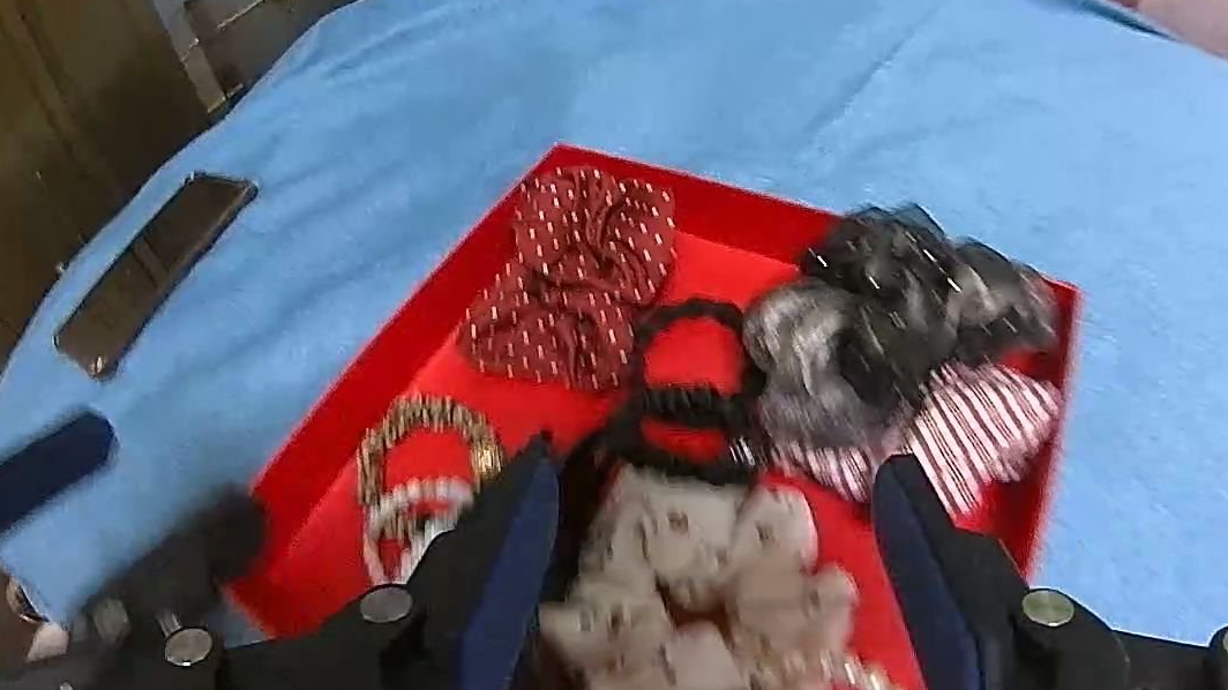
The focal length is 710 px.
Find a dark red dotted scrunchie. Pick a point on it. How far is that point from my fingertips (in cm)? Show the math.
Where the fingertips would meet: at (718, 477), depth ≈ 12.9 cm
Dark red dotted scrunchie: at (575, 287), depth ≈ 26.5 cm
Forward = object depth − fingertip depth = 26.5 − 12.9 = 13.6 cm
Right of the fingertips ≈ -5.3 cm
Down from the fingertips ≈ -3.4 cm
Total distance = √(forward² + right² + down²) = √(13.6² + (-5.3)² + (-3.4)²) = 15.0 cm
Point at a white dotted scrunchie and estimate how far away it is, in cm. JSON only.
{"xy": [690, 606], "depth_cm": 18.3}
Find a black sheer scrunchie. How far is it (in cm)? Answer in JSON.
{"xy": [886, 319], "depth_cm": 19.1}
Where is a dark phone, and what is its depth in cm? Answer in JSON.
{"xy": [152, 272], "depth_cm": 32.7}
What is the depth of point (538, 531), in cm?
10.2
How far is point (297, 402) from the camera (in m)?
0.264
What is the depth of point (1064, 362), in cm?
22.2
